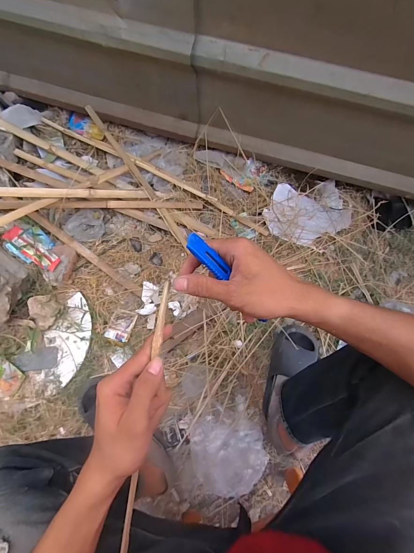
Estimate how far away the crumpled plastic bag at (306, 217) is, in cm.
93.1
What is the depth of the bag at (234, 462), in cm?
69.3
